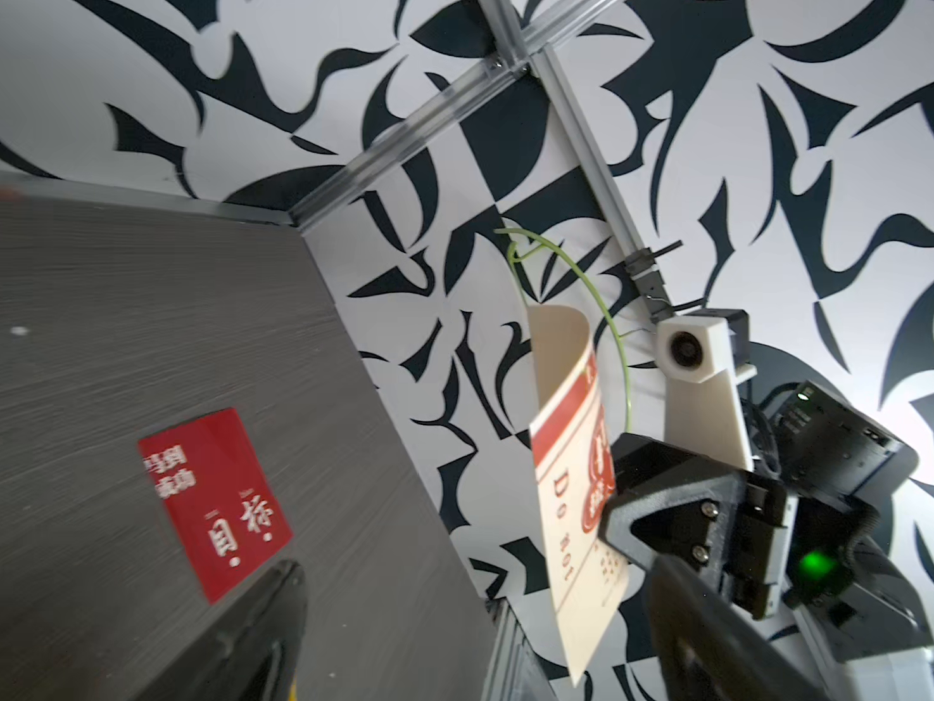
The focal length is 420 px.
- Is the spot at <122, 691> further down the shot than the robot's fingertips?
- Yes.
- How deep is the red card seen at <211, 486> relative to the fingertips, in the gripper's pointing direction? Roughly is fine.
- Projected onto the approach axis, the distance from the fingertips to the red card seen at <211, 486> comes to 0.23 meters.
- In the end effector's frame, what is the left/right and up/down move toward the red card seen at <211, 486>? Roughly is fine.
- To line the gripper up with the red card seen at <211, 486> in its own frame, it should move 0.24 meters to the left and 0.20 meters down.
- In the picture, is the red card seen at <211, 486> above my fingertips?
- Yes.
